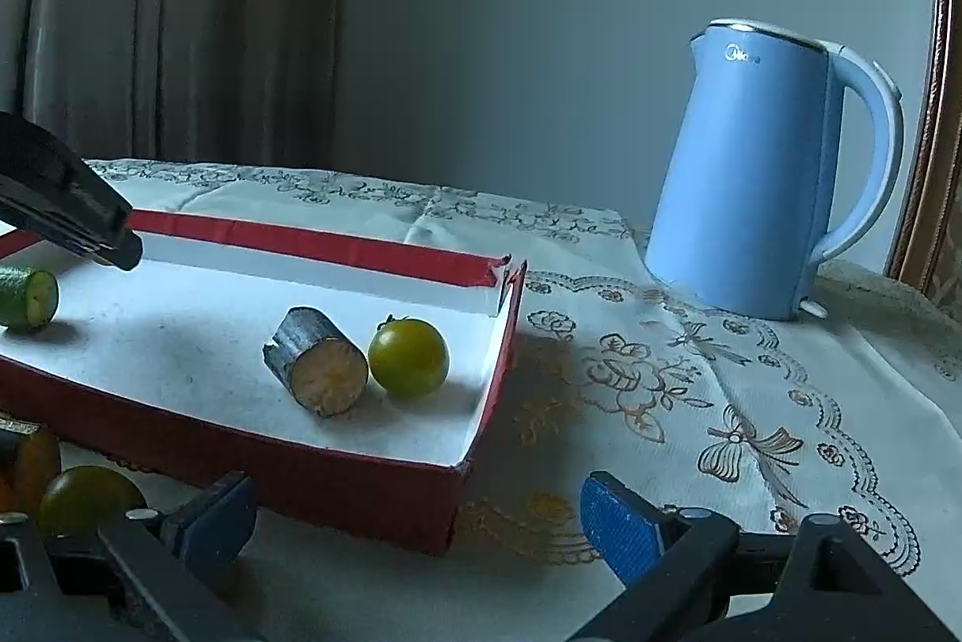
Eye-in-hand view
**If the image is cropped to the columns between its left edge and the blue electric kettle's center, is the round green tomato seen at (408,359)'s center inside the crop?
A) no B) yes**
B) yes

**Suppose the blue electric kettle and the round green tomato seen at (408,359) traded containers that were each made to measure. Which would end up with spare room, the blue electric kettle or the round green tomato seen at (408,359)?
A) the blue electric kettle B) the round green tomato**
B) the round green tomato

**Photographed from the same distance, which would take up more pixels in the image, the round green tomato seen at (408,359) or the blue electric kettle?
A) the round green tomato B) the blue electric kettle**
B) the blue electric kettle

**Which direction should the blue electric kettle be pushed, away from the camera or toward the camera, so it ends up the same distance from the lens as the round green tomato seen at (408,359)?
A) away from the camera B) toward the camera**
B) toward the camera

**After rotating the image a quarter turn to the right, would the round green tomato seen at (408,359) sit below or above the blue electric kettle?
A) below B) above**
B) above

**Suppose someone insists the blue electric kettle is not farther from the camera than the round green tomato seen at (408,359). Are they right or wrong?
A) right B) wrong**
B) wrong

